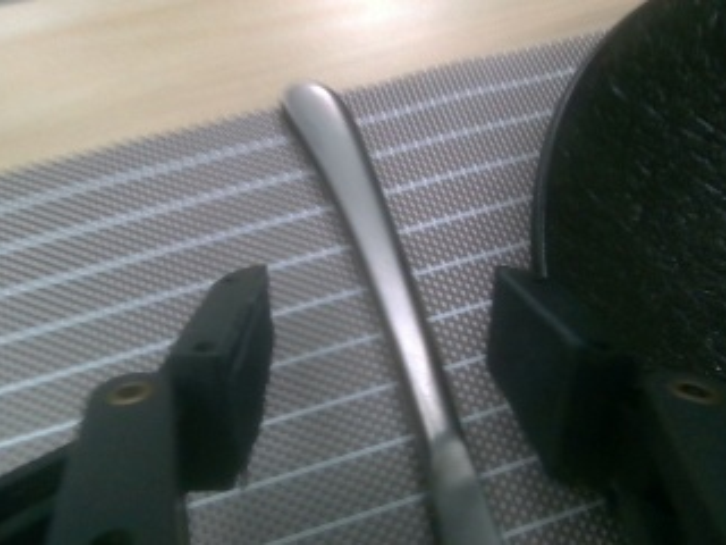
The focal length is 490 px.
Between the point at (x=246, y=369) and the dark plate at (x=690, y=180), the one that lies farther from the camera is the dark plate at (x=690, y=180).
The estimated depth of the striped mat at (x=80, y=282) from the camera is 5 in.
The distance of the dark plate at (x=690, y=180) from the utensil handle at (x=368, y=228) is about 3 in.
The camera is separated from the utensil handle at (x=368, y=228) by 5 in.
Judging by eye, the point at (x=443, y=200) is 5 in from the camera.
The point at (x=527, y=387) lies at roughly 3 in from the camera.
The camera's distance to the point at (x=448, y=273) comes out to 5 in.
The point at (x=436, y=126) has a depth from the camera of 6 in.
